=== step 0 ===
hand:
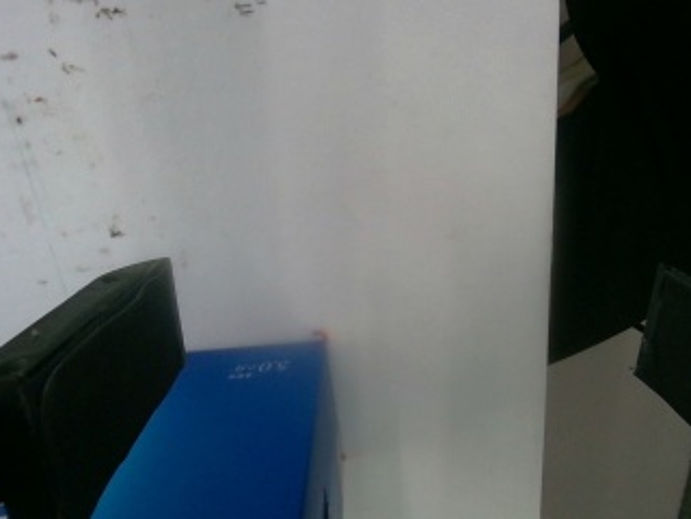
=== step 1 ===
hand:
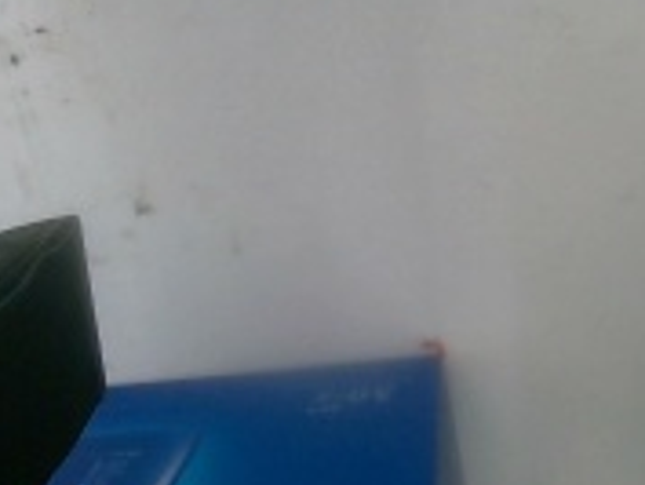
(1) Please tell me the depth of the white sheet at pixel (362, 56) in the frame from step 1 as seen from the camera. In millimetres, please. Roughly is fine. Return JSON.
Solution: {"answer_mm": 300}
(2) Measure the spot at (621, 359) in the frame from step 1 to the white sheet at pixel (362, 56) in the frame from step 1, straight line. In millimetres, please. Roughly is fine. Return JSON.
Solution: {"answer_mm": 167}
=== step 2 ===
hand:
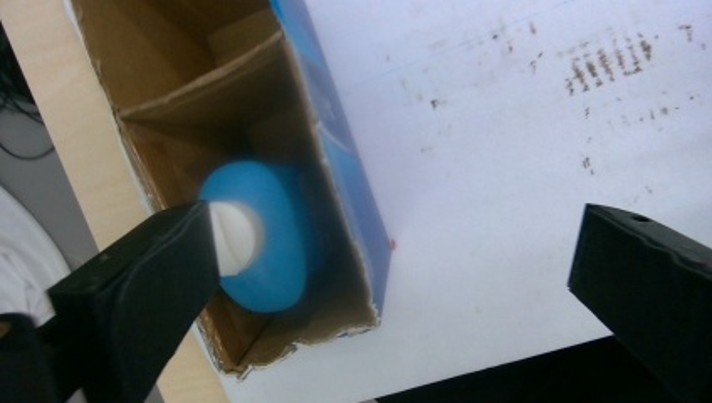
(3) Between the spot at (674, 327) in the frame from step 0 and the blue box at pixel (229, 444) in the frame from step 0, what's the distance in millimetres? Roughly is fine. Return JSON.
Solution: {"answer_mm": 185}
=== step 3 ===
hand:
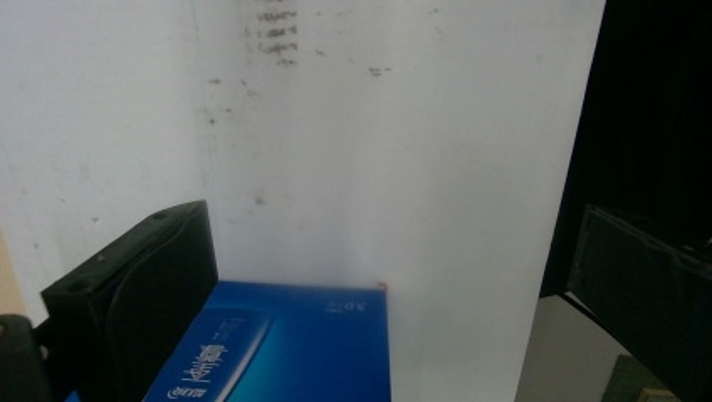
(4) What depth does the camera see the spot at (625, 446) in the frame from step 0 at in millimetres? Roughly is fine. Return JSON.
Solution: {"answer_mm": 1143}
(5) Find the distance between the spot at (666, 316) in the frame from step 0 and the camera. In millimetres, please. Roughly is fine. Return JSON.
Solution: {"answer_mm": 83}
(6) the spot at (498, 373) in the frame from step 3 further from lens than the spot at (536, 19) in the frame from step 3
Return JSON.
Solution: {"answer": true}
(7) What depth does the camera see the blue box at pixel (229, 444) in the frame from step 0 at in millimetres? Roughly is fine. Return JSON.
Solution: {"answer_mm": 212}
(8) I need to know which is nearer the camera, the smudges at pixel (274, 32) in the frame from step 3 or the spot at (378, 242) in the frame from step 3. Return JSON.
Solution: {"answer": "smudges at pixel (274, 32) in the frame from step 3"}
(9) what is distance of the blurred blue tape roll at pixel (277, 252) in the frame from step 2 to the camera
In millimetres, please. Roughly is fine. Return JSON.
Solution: {"answer_mm": 178}
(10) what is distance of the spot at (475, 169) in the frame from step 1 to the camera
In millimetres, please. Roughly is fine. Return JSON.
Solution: {"answer_mm": 309}
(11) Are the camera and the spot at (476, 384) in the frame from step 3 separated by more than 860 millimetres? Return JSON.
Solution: {"answer": false}
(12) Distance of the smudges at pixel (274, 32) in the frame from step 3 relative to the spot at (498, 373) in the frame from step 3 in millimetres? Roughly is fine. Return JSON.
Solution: {"answer_mm": 375}
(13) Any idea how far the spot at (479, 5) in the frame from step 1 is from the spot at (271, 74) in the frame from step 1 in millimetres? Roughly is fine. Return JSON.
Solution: {"answer_mm": 84}
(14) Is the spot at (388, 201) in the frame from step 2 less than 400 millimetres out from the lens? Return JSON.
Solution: {"answer": true}
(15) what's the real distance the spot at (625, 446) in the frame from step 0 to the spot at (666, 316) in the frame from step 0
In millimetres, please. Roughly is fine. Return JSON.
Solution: {"answer_mm": 1322}
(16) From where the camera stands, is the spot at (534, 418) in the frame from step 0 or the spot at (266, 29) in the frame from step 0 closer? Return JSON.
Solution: {"answer": "spot at (266, 29) in the frame from step 0"}
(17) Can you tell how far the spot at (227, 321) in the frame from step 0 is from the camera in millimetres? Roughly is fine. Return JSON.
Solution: {"answer_mm": 295}
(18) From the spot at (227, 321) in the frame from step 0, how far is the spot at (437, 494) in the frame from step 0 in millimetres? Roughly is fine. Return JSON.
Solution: {"answer_mm": 196}
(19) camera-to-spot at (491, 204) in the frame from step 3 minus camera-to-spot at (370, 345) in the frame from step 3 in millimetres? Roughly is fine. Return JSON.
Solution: {"answer_mm": 42}
